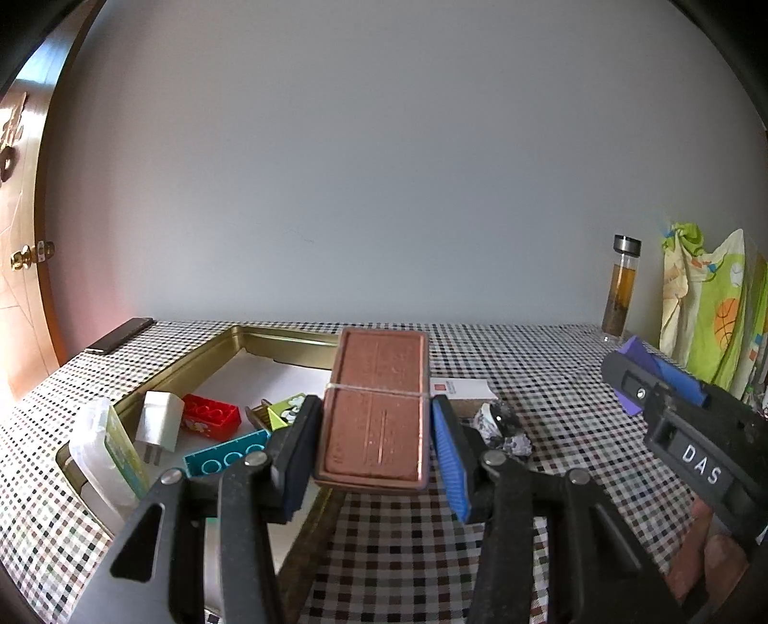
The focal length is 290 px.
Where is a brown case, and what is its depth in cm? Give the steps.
Location: (377, 408)
Endpoints: (324, 405), (429, 412)
Size in the image = √((429 − 324)² + (412 − 405)²) = 105 px
Real size ≈ 4.1 cm
Distance from the camera = focal length × real size ÷ size in the image = 290 × 4.1 ÷ 105 = 11.3 cm
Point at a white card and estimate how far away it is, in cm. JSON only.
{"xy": [463, 389], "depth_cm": 26.9}
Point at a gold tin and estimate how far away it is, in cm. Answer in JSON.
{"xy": [211, 358], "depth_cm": 29.9}
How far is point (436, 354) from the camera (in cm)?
40.0
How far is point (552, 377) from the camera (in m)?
0.33
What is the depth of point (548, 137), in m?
0.39
